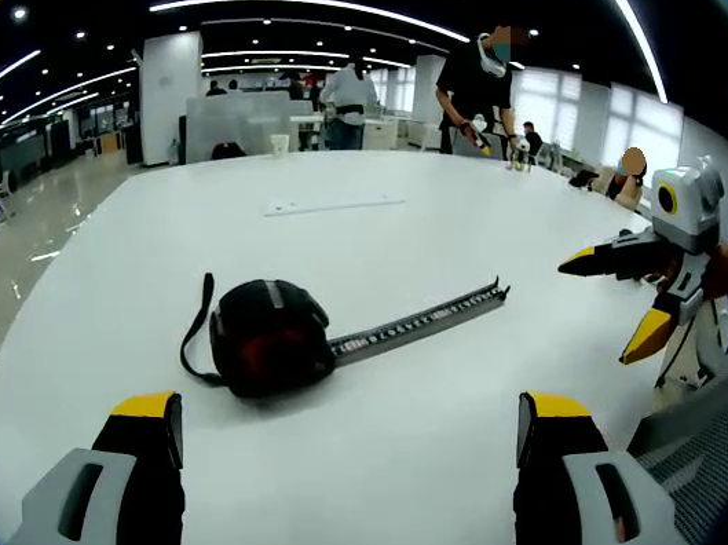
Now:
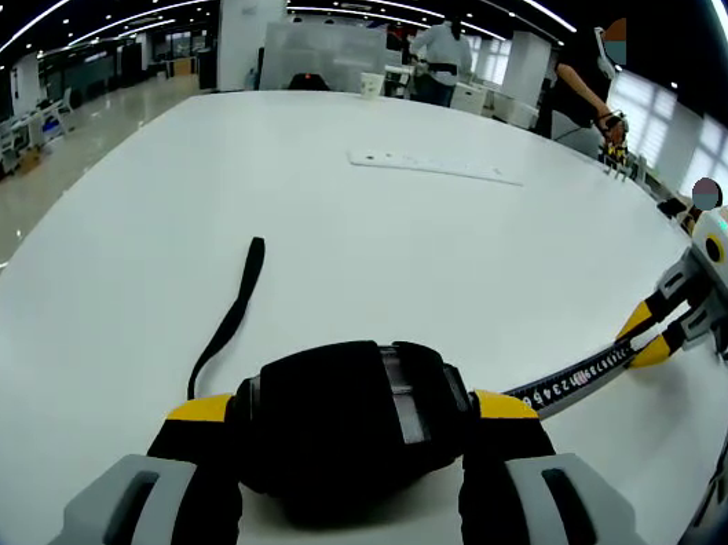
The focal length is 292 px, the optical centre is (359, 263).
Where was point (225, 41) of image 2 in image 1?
[146, 114]
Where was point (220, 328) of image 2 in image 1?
[193, 327]
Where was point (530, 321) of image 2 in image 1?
[402, 291]
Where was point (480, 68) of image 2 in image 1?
[390, 99]
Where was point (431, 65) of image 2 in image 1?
[339, 109]
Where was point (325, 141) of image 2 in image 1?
[245, 201]
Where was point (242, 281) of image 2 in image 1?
[202, 300]
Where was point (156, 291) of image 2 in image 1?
[145, 317]
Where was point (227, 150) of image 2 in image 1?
[172, 221]
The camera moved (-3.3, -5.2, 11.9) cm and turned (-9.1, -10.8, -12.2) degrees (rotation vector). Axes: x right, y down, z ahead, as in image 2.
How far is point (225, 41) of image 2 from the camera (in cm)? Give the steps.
In image 1: (146, 114)
Lens distortion: too large to triangulate
Depth ≈ 335.8 cm
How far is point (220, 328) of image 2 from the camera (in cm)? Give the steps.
In image 1: (193, 327)
Lens distortion: too large to triangulate
Depth ≈ 17.2 cm
